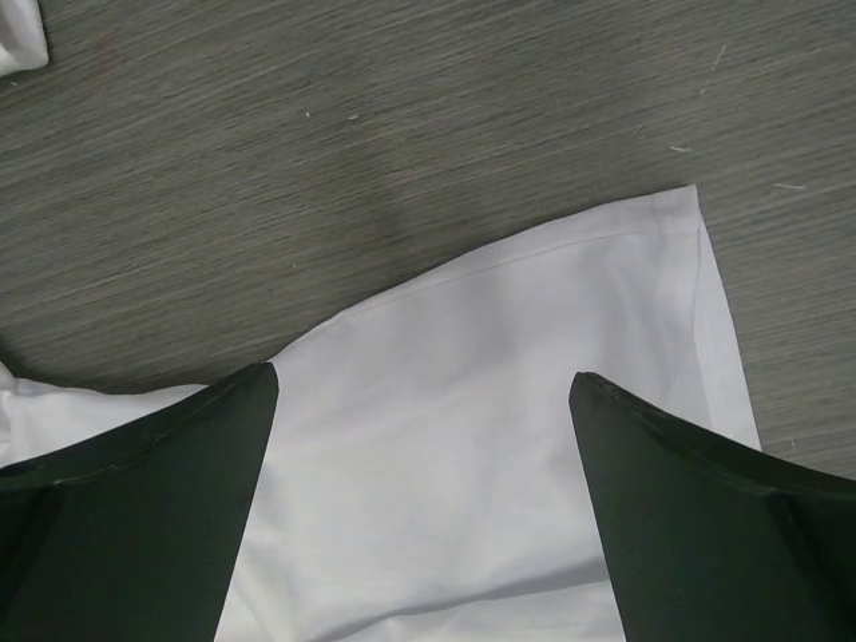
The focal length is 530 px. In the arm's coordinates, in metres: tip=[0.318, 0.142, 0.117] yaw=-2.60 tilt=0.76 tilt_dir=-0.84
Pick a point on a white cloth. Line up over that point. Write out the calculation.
White cloth: pixel (420, 511)
Spot straight below the gripper: (460, 331)
Offset right in the image ≈ -0.019 m
Offset up in the image ≈ -0.094 m
Image right, in the arm's axes = (cos(yaw), sin(yaw)) = (cos(-2.60), sin(-2.60)) = (-0.857, -0.516)
Image up, in the arm's axes = (-sin(yaw), cos(yaw)) = (0.516, -0.857)
Move = offset right × image right + offset up × image up = -0.019 × (-0.857, -0.516) + (-0.094) × (0.516, -0.857) = (-0.032, 0.090) m
Goal = tip + move = (0.318, 0.142) + (-0.032, 0.090) = (0.286, 0.232) m
Distance to move = √((-0.032)² + 0.090²) = 0.096 m
Already lined up (within 0.02 m)? 0.096 ≥ 0.02, so no
